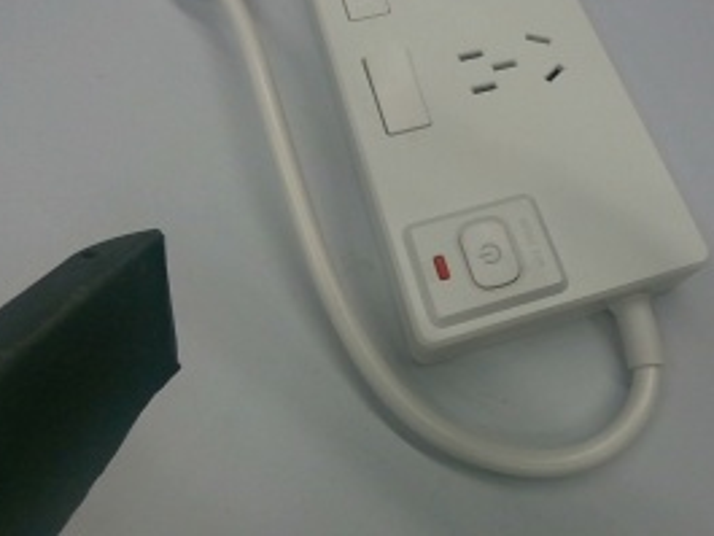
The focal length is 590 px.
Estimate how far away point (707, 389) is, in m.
0.169
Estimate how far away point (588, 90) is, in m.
0.179
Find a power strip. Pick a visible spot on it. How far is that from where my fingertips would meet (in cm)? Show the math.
Where the fingertips would meet: pixel (446, 246), depth ~ 11.2 cm
Power strip: pixel (529, 208), depth ~ 16.1 cm
Ahead = object depth - fingertip depth = 16.1 - 11.2 = 4.9 cm
Right of the fingertips ~ 2.7 cm
Down from the fingertips ~ -0.7 cm
Straight-line distance = sqrt(ahead**2 + right**2 + down**2) = sqrt(4.9**2 + 2.7**2 + (-0.7)**2) = 5.6 cm
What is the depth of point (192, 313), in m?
0.174
